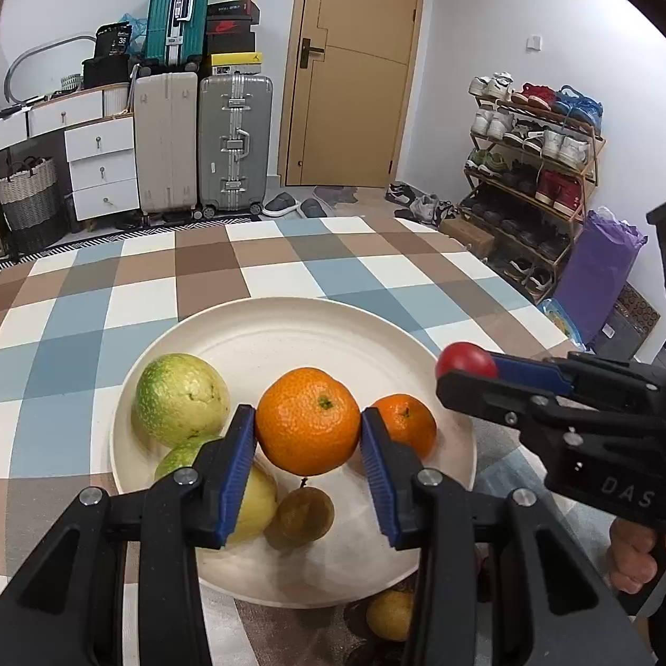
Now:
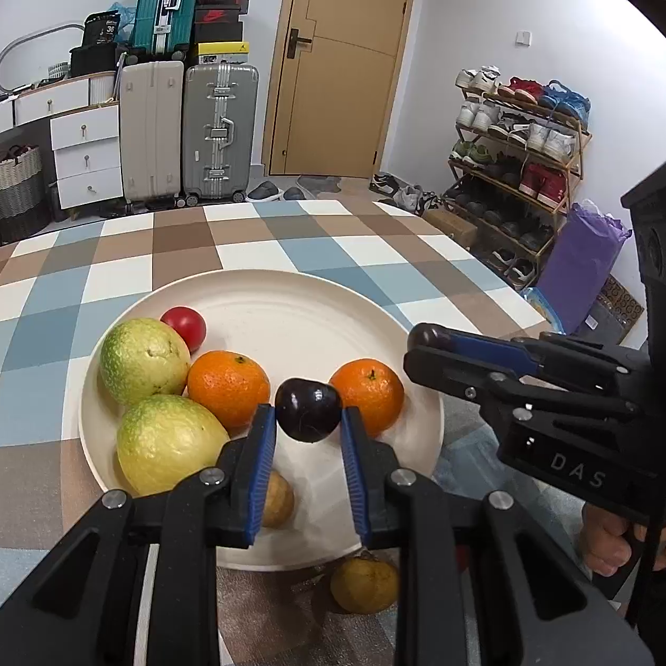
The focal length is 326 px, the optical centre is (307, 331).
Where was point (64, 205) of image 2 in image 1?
[80, 216]
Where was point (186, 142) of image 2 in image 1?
[201, 154]
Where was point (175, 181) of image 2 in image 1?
[191, 193]
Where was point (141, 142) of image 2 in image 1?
[156, 154]
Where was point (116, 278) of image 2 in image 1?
[140, 301]
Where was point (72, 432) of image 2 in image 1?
[102, 467]
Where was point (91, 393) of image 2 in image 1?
[124, 427]
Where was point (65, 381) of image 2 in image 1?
[91, 412]
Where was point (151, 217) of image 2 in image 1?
[172, 236]
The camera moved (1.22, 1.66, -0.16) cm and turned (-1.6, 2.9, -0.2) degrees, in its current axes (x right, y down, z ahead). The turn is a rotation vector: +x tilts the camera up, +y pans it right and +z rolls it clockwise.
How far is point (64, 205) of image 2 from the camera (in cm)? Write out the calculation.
In image 1: (80, 216)
Lens distortion: too large to triangulate
Estimated depth ≈ 139.0 cm
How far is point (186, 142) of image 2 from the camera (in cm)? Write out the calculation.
In image 1: (201, 154)
Lens distortion: too large to triangulate
Estimated depth ≈ 145.1 cm
